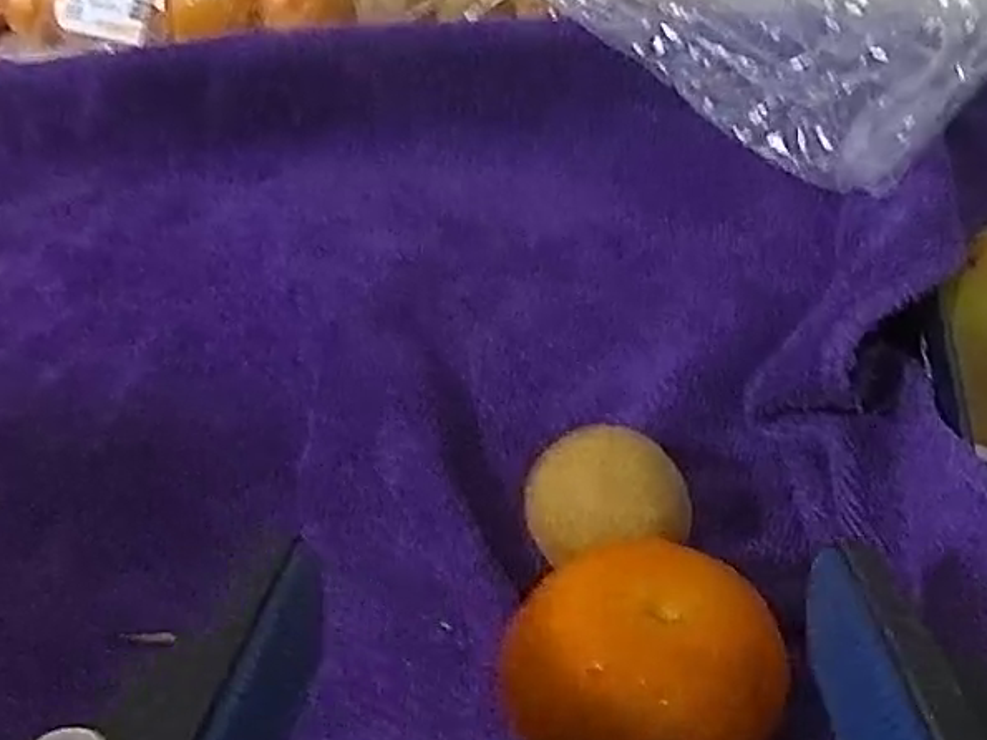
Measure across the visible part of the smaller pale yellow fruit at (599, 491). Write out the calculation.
Physical size ~ 2.6 cm
Edges: (522, 508), (680, 474)
Apparent size = sqrt((680 - 522)**2 + (508 - 474)**2) = 162 px
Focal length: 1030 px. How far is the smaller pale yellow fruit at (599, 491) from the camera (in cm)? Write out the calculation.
Depth = focal length * physical size / apparent size = 1030 * 2.6 / 162 = 16.5 cm
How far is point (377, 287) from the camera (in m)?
0.229
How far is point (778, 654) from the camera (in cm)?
13.2
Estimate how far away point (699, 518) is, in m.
0.173
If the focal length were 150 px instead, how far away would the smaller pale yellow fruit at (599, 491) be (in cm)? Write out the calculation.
Depth = focal length * physical size / apparent size = 150 * 2.6 / 162 = 2.4 cm
